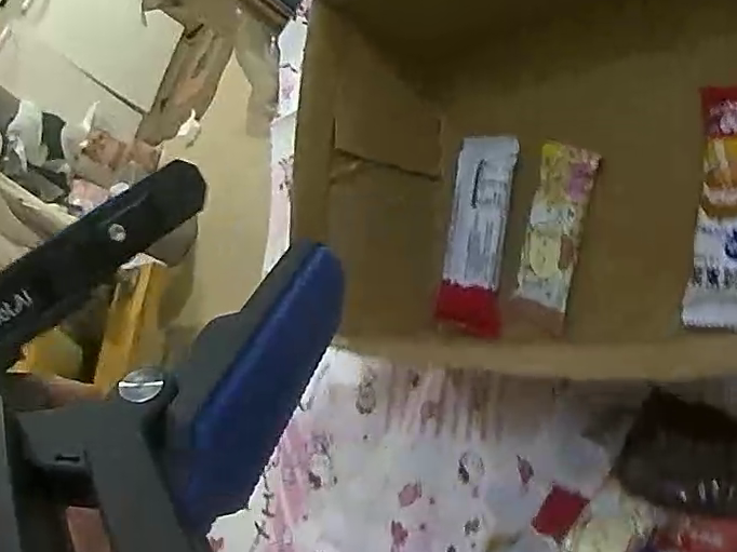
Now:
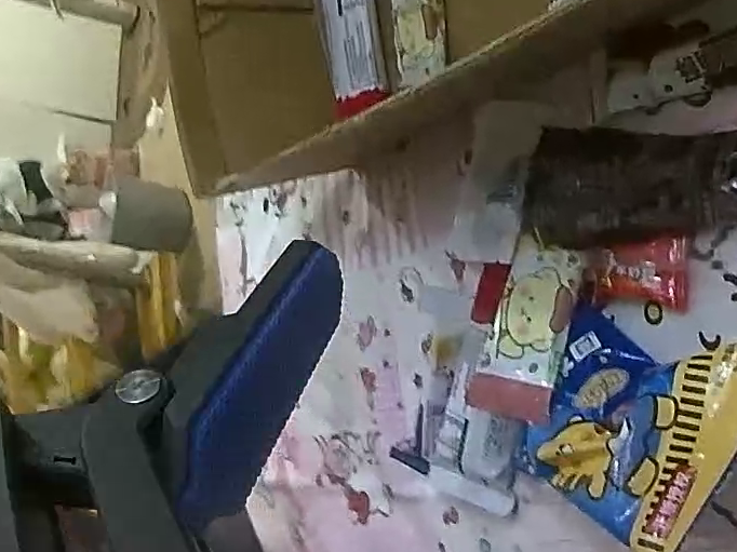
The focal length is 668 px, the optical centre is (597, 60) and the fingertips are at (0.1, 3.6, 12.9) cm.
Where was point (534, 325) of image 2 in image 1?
out of view
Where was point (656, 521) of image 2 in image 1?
out of view
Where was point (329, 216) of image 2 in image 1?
[398, 374]
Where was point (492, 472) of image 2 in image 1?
out of view
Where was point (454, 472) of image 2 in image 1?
out of view
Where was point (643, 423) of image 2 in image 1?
out of view
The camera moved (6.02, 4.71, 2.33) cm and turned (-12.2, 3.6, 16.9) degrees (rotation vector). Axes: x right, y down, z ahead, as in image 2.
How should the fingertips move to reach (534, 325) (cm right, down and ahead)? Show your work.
In image 1: out of view, so can't triangulate
Estimated depth ≈ 22.0 cm
Right of the camera ≈ -2.2 cm
Down from the camera ≈ 9.3 cm
Offset = (right, down, depth) - fingertips = (-2.2, 9.3, 22.0) - (0.1, 3.6, 12.9) = (-2.3, 5.7, 9.1) cm
If I closed now, would that point be between the fingertips? no
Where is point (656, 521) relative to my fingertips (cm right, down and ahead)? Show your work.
In image 1: out of view, so can't triangulate
Estimated depth ≈ 14.7 cm
Right of the camera ≈ 1.6 cm
Down from the camera ≈ 12.3 cm
Offset = (right, down, depth) - fingertips = (1.6, 12.3, 14.7) - (0.1, 3.6, 12.9) = (1.5, 8.7, 1.8) cm
If I closed now, would that point be between the fingertips? no
